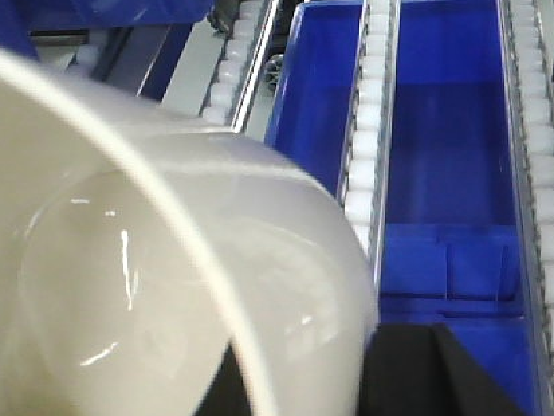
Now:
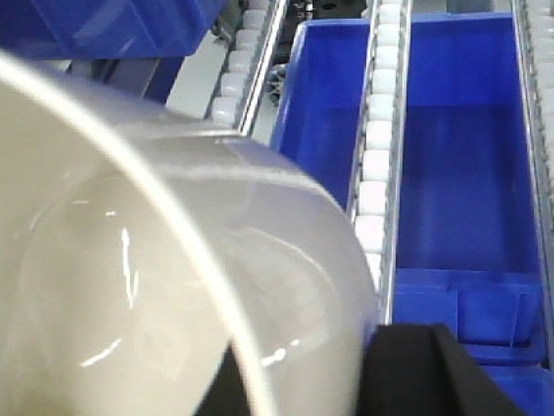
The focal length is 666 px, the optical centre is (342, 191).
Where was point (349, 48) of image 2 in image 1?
[344, 28]
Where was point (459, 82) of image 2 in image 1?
[448, 61]
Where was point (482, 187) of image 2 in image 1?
[469, 158]
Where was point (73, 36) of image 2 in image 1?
[91, 5]
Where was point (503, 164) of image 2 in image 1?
[490, 137]
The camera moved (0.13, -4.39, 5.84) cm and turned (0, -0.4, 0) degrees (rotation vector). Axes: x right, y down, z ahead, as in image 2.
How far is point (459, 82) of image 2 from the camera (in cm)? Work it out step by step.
Match in image 1: (448, 61)
Lens distortion: small
With the camera's turn undone = (448, 61) rotated by (0, 0.4, 0) degrees = (453, 61)
Shift in y = 61 − 82 = -21 px
Pixels from centre = 61 − 191 = -130 px
Depth = (focal length × move down − pixels from centre × move ahead) / shift = (666 × (-4.39) − (-130) × 5.84) / (-21) = (-2923.74 − (-759.2)) / (-21) = -2164.54 / (-21) = 103.1 cm
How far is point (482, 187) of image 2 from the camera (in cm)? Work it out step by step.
Match in image 1: (469, 158)
Lens distortion: small
With the camera's turn undone = (469, 158) rotated by (0, 0.4, 0) degrees = (474, 158)
Shift in y = 158 − 187 = -29 px
Pixels from centre = 158 − 191 = -33 px
Depth = (focal length × move down − pixels from centre × move ahead) / shift = (666 × (-4.39) − (-33) × 5.84) / (-29) = (-2923.74 − (-192.72)) / (-29) = -2731.02 / (-29) = 94.2 cm
